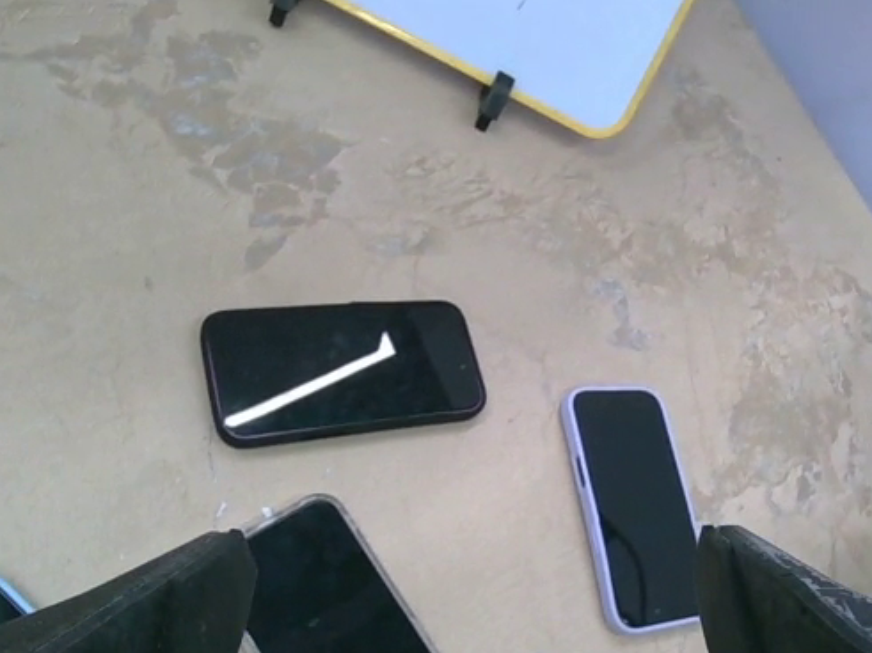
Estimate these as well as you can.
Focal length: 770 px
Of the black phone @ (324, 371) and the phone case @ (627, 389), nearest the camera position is the black phone.
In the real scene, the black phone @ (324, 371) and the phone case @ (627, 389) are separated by 20 centimetres, point to point.
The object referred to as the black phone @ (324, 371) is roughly 15 centimetres long.
